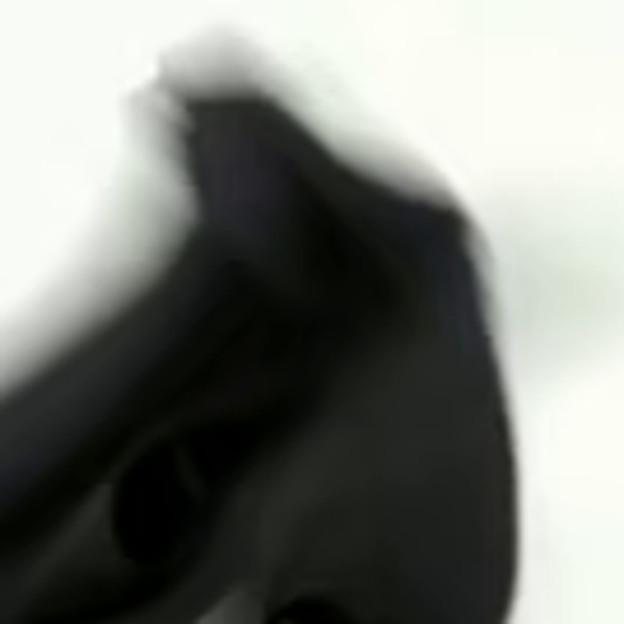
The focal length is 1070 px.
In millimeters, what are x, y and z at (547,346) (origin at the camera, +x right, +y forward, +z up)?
(64, 293, -10)

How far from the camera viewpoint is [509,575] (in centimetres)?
28.8

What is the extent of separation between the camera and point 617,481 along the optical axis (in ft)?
0.924

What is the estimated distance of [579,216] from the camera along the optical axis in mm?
292

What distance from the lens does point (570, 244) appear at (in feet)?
0.959

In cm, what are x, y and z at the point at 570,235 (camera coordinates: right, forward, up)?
(6.9, 29.2, 2.0)

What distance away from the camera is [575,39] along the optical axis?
302 millimetres

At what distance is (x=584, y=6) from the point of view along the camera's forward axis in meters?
0.302

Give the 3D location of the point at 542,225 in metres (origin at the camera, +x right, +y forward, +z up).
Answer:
(0.062, 0.295, 0.023)

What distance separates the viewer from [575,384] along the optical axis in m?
0.289

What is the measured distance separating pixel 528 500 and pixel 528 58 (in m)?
0.122

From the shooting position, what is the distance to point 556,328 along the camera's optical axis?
0.293 m

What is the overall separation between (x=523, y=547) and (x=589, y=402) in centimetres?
4.3

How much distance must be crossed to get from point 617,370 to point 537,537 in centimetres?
5.0

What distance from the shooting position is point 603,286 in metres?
0.290
